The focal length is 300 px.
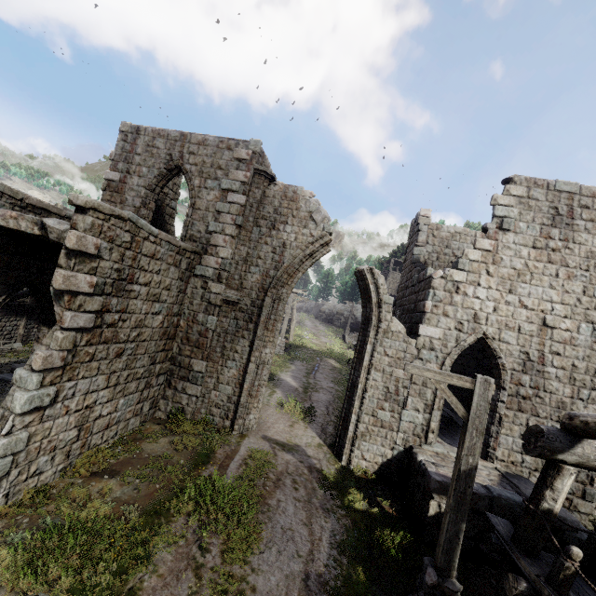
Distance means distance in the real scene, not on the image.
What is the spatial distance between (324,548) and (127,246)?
854 cm

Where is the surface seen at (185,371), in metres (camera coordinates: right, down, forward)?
(-4.04, 2.63, 10.73)

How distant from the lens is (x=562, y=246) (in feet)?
32.6

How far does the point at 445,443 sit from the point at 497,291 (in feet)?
18.7

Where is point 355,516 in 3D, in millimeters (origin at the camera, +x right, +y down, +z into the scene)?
(1469, 5602, 7645)

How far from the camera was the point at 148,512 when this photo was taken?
6.68 meters

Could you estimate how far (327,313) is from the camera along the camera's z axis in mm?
59062

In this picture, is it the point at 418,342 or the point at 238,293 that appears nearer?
the point at 418,342

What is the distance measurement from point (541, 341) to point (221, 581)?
36.1 ft

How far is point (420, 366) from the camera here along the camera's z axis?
5723 mm

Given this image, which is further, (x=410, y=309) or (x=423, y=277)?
(x=410, y=309)

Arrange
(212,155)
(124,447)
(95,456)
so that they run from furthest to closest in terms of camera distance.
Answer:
1. (212,155)
2. (124,447)
3. (95,456)

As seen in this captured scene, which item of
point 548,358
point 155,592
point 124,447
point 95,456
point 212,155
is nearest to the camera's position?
point 155,592

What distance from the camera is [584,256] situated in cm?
983

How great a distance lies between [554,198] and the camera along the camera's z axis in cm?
1010

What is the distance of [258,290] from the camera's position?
11102mm

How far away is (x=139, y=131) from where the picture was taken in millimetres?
11969

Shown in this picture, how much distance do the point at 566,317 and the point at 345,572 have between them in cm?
994

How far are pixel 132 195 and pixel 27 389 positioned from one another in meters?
8.32

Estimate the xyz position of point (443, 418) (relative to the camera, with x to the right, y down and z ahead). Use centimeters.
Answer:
(642, 531, 1312)

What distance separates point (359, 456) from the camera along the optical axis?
1017 cm

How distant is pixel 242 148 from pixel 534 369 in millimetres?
12705

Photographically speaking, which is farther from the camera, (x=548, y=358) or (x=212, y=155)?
(x=212, y=155)
